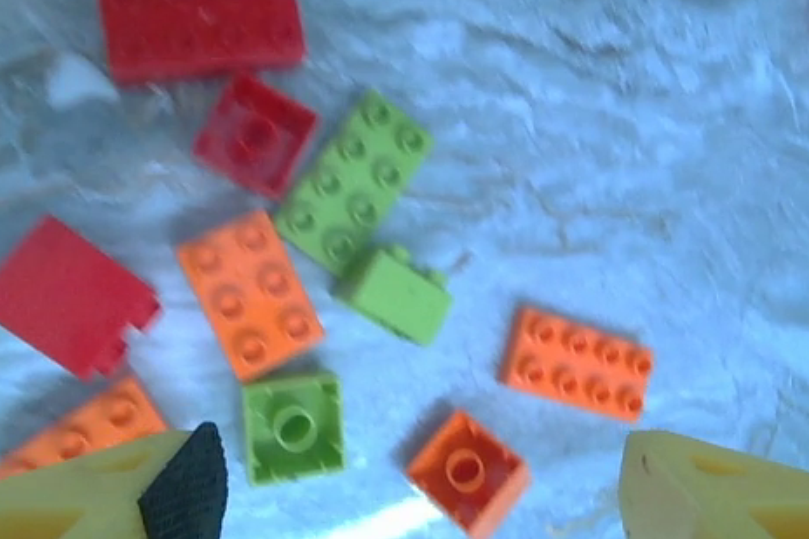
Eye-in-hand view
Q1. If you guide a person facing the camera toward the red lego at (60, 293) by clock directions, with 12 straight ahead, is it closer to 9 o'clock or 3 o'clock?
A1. 3 o'clock

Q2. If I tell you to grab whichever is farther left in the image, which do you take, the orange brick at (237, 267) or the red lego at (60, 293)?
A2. the red lego

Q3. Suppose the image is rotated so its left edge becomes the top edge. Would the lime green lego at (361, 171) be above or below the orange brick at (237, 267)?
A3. below

